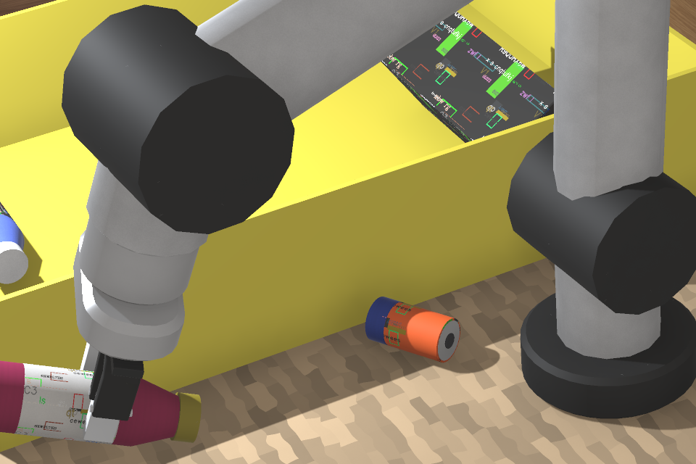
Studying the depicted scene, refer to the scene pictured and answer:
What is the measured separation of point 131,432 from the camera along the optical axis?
135.5cm

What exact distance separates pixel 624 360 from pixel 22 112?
2.045 ft

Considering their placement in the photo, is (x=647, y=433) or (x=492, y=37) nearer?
(x=647, y=433)

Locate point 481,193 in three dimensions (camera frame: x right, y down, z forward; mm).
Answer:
(98, -28, 1648)

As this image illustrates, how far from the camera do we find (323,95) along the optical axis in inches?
49.92

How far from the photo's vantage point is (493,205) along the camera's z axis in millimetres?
1658

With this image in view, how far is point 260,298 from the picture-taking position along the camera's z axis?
1600 millimetres

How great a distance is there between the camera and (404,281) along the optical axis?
1654 mm

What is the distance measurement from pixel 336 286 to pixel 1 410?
0.361 meters

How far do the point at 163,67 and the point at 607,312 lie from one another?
1.447ft

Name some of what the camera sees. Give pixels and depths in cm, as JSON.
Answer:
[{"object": "bottle", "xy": [69, 402], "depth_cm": 134.2}]

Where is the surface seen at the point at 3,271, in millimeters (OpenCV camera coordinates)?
(-263, 30, 1707)

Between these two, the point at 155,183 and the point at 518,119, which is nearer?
the point at 155,183

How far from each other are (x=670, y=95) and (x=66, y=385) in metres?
0.570

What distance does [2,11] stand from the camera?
3.457m

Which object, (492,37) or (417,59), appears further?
(492,37)

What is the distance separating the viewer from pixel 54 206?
5.970 feet

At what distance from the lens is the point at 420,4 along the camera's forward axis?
127.5 cm
